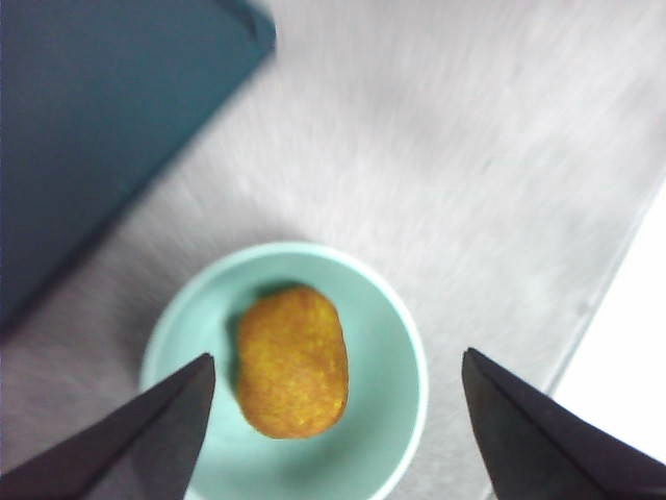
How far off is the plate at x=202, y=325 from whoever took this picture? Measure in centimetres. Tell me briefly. Its depth is about 24.7 cm.
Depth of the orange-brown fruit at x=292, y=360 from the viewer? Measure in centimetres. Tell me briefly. Estimated at 21.2 cm.
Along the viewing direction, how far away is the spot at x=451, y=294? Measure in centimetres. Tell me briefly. The spot at x=451, y=294 sits about 28.6 cm away.
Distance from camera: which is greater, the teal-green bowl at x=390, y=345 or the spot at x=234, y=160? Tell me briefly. The spot at x=234, y=160 sits farther back.
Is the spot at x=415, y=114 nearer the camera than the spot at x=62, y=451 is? no
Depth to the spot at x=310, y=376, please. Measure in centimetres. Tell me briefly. It's about 21.3 cm away.
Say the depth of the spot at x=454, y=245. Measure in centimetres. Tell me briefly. I'd say 29.4 cm.
